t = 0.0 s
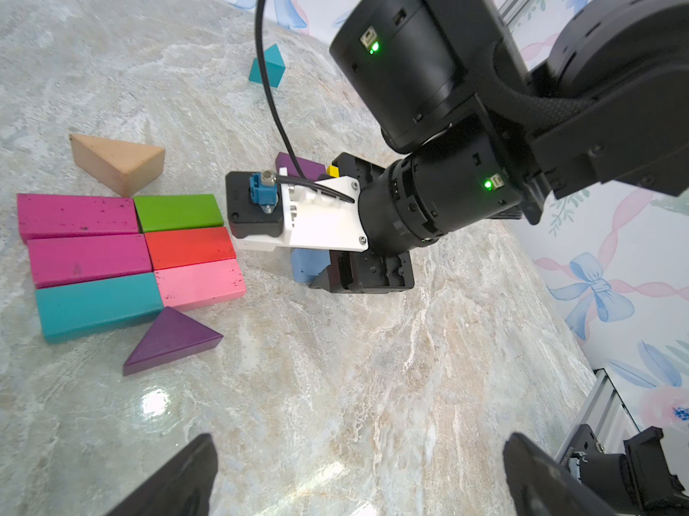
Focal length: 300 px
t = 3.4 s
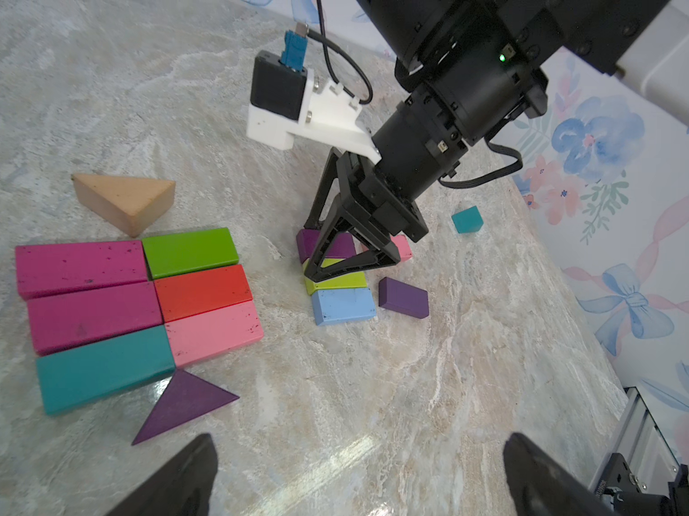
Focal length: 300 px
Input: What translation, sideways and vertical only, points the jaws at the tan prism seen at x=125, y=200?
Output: left 6.2 in and up 1.5 in
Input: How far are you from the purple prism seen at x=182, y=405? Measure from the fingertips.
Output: approx. 5.3 in
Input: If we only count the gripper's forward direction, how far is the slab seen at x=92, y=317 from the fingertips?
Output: approx. 3.5 in
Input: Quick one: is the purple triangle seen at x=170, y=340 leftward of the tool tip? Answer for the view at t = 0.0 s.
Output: yes
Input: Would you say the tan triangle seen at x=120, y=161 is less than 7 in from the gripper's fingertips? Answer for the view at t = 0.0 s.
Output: no
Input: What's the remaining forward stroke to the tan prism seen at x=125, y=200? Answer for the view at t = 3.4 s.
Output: approx. 5.4 in
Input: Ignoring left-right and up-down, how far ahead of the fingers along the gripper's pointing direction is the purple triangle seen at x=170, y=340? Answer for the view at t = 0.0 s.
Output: approx. 3.6 in
